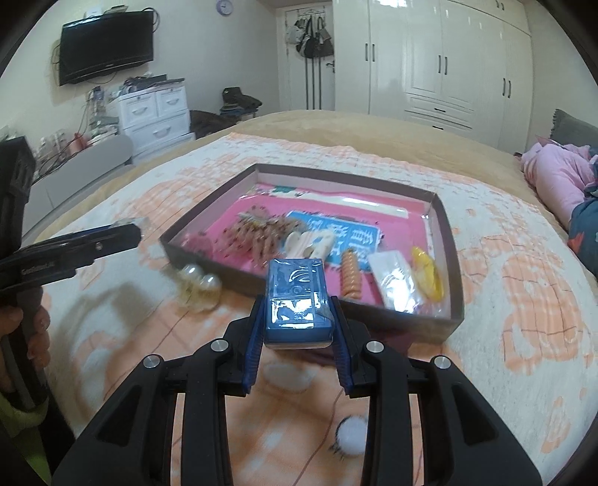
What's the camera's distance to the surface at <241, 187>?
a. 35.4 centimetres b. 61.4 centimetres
a.
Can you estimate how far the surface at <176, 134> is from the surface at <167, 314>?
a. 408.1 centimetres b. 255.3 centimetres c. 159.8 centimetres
c.
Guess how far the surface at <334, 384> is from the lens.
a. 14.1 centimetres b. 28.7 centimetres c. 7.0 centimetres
a.
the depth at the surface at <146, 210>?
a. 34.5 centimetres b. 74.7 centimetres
a.
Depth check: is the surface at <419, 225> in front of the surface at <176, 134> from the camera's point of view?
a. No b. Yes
b.
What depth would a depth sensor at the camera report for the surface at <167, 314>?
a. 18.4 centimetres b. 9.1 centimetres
a.
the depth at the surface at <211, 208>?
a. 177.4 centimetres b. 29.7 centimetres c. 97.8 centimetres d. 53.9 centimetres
b.
